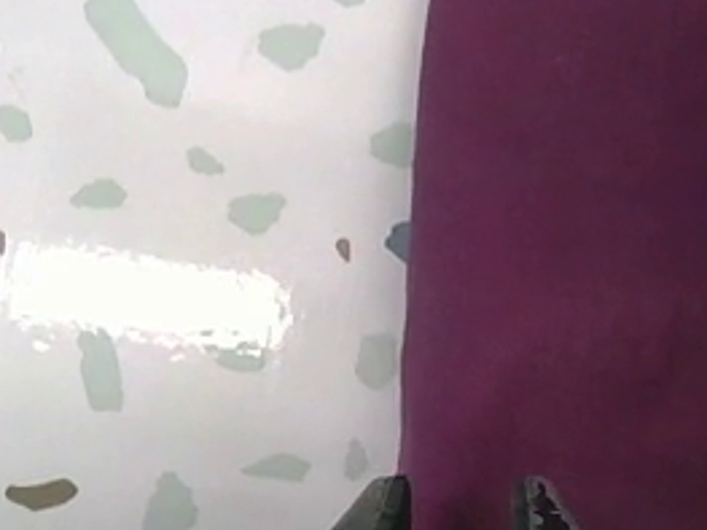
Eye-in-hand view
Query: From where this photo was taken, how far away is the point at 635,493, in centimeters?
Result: 20.6
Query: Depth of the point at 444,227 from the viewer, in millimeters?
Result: 217
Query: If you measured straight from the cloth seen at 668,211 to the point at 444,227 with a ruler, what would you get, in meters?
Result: 0.047
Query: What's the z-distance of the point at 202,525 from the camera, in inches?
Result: 8.8
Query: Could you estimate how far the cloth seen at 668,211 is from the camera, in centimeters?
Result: 21.6
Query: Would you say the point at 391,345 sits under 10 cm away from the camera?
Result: no
